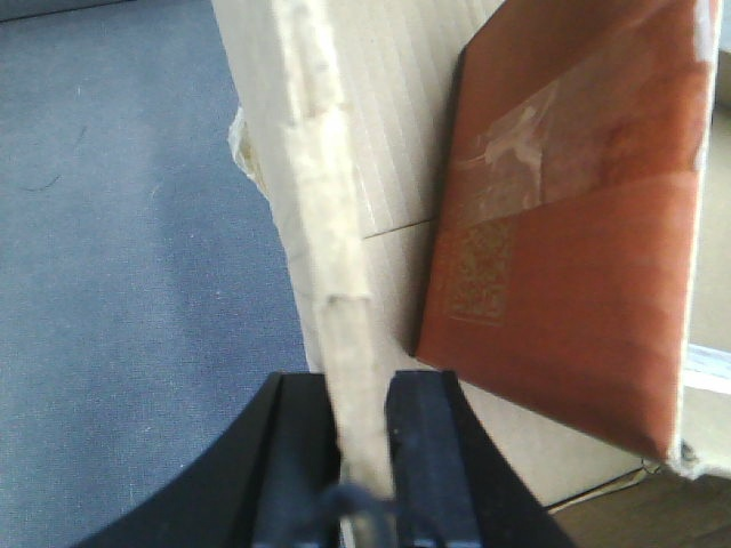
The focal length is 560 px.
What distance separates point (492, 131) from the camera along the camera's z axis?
0.732 ft

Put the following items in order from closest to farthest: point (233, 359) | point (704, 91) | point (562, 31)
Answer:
point (704, 91), point (562, 31), point (233, 359)

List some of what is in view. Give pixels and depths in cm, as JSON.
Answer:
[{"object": "reddish-brown flat packet", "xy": [571, 228], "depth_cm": 16.3}]

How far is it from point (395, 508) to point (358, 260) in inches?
1.29

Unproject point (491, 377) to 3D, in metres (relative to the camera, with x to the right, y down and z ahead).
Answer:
(0.046, 0.043, 0.189)

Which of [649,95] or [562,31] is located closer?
[649,95]

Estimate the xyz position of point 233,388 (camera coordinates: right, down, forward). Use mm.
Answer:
(-103, 122, 491)

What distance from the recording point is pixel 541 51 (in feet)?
0.66

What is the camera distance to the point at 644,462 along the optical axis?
0.28m

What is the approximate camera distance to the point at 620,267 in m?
0.14

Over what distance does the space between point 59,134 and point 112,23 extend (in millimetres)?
160

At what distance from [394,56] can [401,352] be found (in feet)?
0.47

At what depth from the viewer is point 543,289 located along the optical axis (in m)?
0.17

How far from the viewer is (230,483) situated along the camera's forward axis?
0.246ft

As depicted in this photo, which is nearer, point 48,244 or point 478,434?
point 478,434

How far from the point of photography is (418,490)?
75mm

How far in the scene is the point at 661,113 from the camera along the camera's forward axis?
0.464 feet
